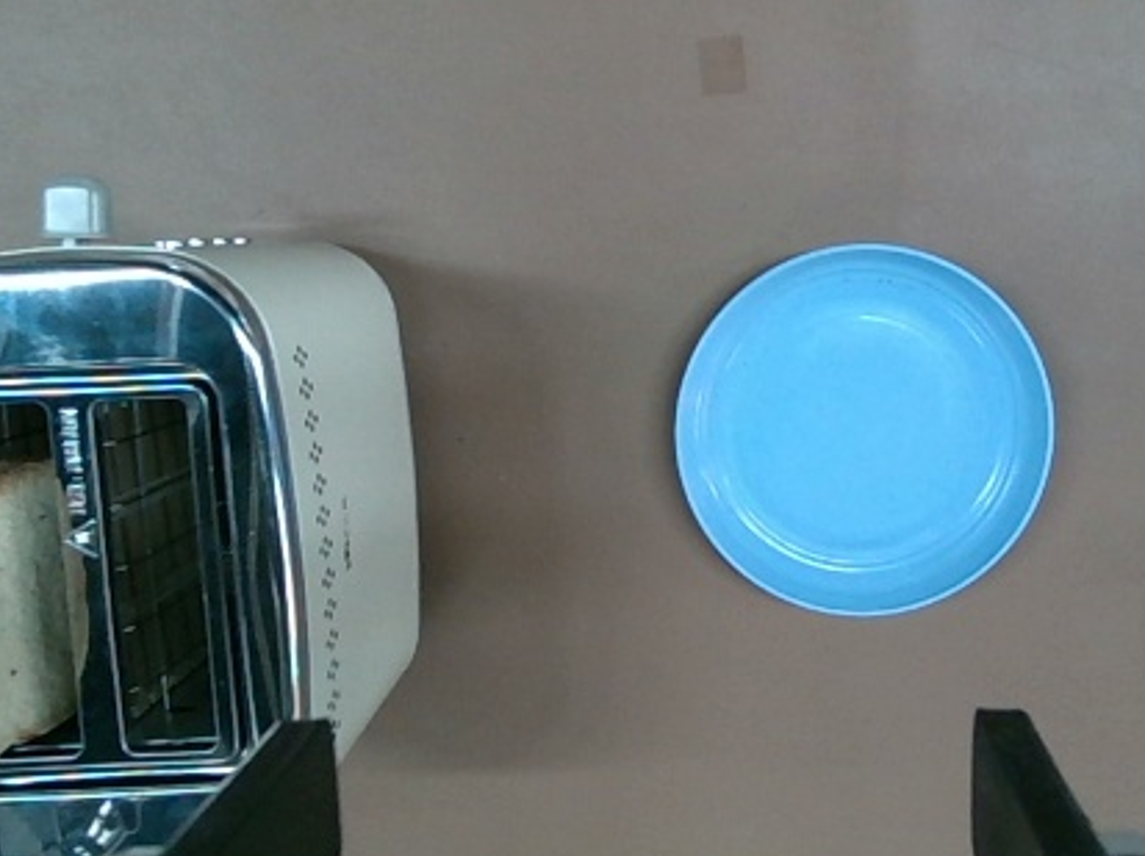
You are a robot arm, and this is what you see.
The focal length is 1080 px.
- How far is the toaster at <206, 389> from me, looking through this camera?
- 0.395m
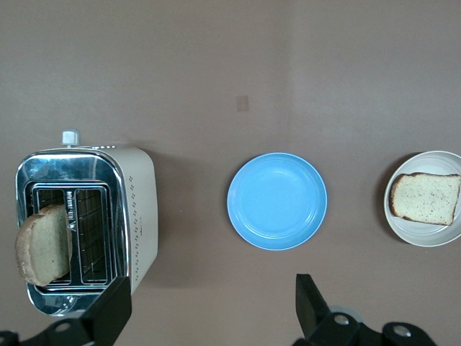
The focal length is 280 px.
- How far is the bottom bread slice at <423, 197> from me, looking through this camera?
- 0.561m
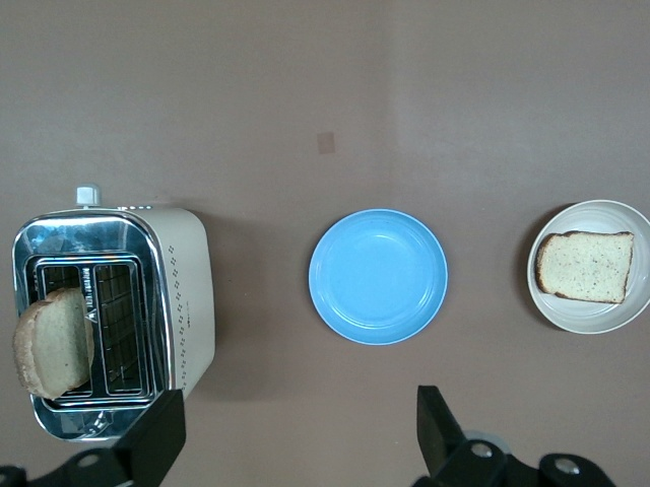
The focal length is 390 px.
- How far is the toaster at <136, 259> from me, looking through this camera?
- 0.394m
